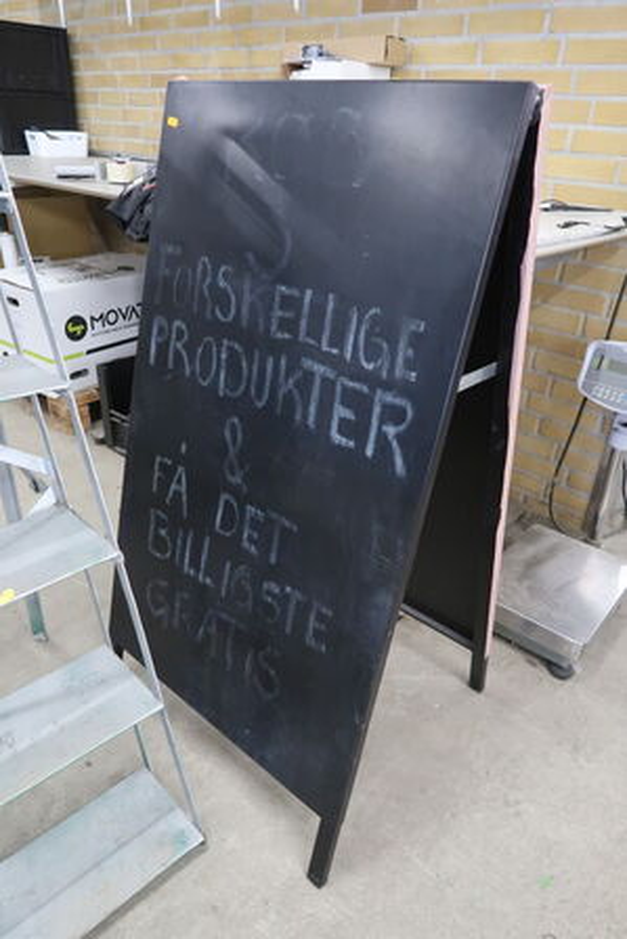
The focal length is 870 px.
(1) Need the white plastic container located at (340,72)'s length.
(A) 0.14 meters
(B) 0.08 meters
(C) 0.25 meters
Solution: (C) 0.25 meters
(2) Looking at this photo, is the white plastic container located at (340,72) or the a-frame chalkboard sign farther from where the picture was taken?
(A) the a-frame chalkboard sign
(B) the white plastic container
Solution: (B) the white plastic container
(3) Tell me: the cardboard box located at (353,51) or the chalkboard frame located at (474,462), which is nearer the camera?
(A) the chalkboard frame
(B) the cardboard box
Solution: (A) the chalkboard frame
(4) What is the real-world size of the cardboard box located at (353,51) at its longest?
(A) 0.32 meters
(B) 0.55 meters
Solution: (A) 0.32 meters
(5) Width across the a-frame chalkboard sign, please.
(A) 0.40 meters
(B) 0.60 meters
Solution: (B) 0.60 meters
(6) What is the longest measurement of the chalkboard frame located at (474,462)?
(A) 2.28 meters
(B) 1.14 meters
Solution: (B) 1.14 meters
